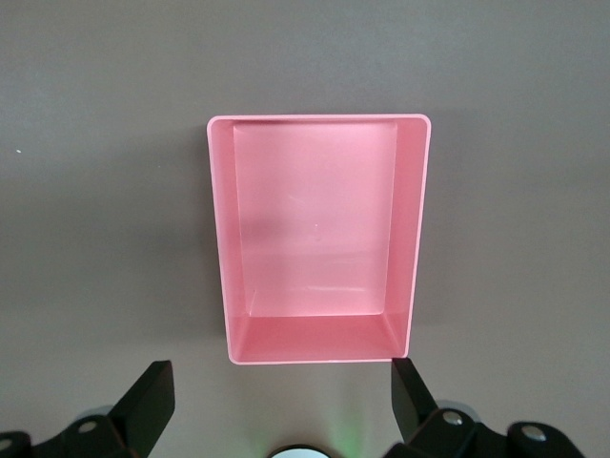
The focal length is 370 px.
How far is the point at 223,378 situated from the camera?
2.042 feet

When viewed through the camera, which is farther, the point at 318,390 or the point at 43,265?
the point at 318,390

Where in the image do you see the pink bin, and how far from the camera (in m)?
[408, 239], 0.467 m

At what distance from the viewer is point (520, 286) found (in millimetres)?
574

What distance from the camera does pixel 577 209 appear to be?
0.53 meters

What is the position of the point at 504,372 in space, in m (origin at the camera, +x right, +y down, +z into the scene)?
(0.340, 0.245, 0.630)

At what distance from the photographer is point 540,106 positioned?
0.48m

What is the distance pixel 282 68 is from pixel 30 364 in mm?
621

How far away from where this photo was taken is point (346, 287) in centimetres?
56.9

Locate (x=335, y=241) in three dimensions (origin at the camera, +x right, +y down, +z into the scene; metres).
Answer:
(0.041, 0.017, 0.543)

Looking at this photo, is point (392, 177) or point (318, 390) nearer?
point (392, 177)

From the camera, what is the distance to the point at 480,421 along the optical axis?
66.6 cm

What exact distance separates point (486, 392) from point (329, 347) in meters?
0.33

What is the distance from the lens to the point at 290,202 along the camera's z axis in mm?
522

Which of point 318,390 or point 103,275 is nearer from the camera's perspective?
point 103,275

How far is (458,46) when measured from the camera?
0.46 metres

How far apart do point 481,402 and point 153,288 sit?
0.59m

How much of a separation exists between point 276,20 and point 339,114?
13.5 centimetres
